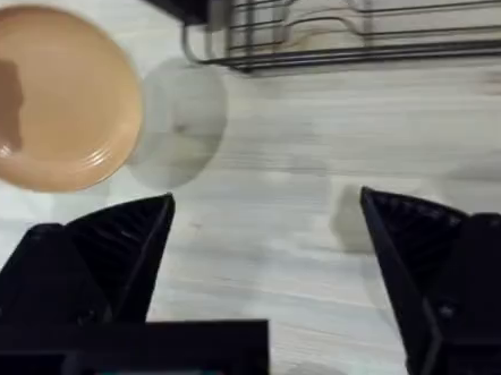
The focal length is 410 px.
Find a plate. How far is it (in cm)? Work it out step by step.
Position in the image: (42, 102)
Endpoints: (5, 180), (78, 17)
Span in pixels = sqrt((78 - 5)^2 + (180 - 17)^2) = 179 px
Actual span: about 18.7 cm
Depth = focal length * actual span / span in pixels = 410 * 18.7 / 179 = 42.8 cm
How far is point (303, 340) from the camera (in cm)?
48.3
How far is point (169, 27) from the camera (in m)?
0.577
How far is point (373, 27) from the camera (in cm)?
48.9
